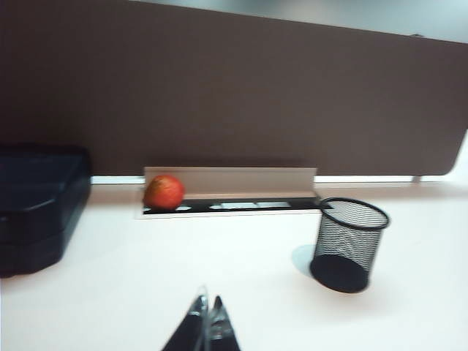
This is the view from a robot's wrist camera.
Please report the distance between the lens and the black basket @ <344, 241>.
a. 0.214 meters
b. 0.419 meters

b

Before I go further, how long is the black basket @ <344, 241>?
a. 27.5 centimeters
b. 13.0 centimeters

b

